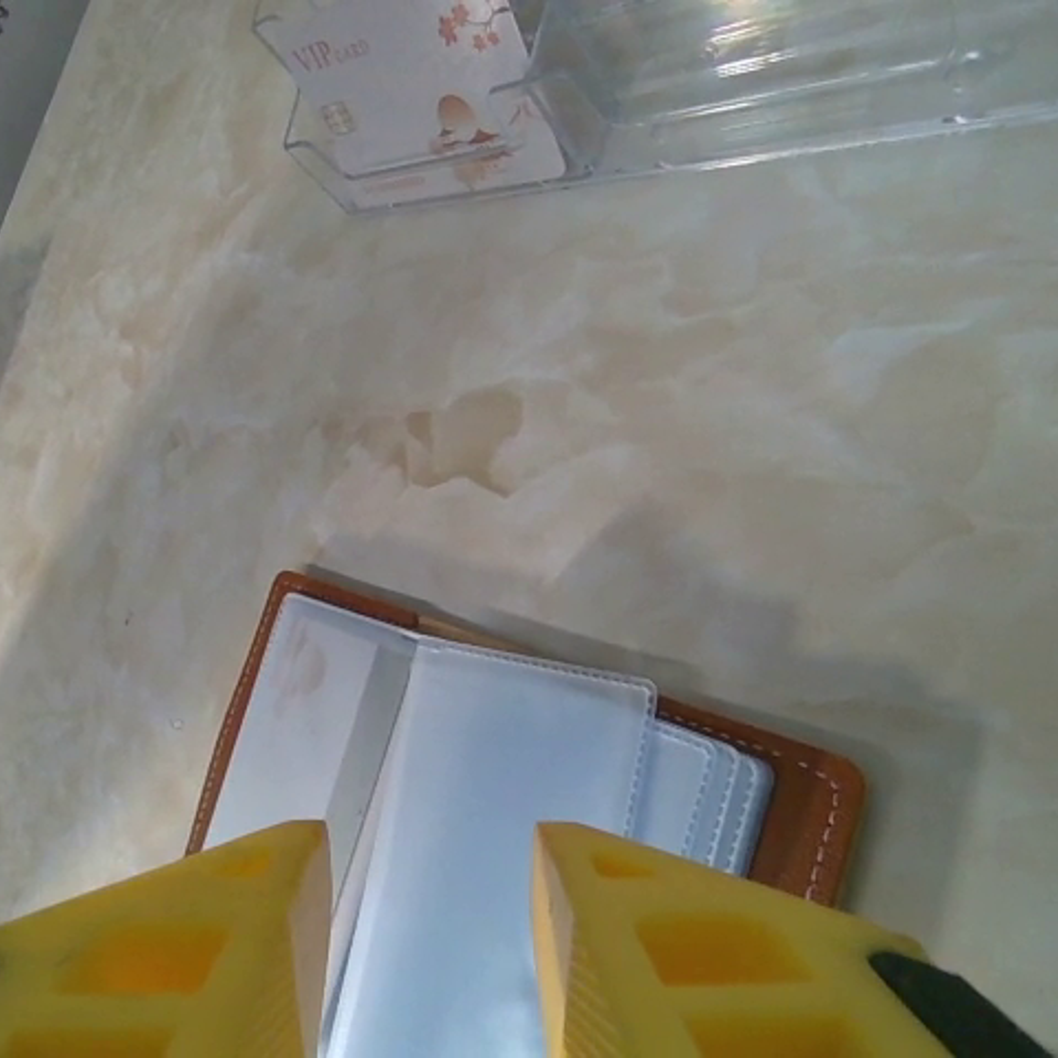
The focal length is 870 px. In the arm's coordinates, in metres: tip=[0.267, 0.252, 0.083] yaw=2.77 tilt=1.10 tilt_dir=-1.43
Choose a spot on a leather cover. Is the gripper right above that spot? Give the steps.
Leather cover: at (803, 858)
Where the gripper would land: (735, 888)
Offset right in the picture: about 0.014 m
Offset up in the picture: about 0.003 m
Picture right, in the arm's axes = (cos(yaw), sin(yaw)) = (cos(2.77), sin(2.77)) = (-0.932, 0.363)
Picture up, in the arm's axes = (-sin(yaw), cos(yaw)) = (-0.363, -0.932)
Move = offset right * picture right + offset up * picture up = 0.014 * (-0.932, 0.363) + 0.003 * (-0.363, -0.932) = (-0.014, 0.002) m
New position = tip + move = (0.267, 0.252) + (-0.014, 0.002) = (0.253, 0.254) m
Length of the move = sqrt((-0.014)^2 + 0.002^2) = 0.014 m
Lined up (within 0.02 m)? 0.014 < 0.02, so yes
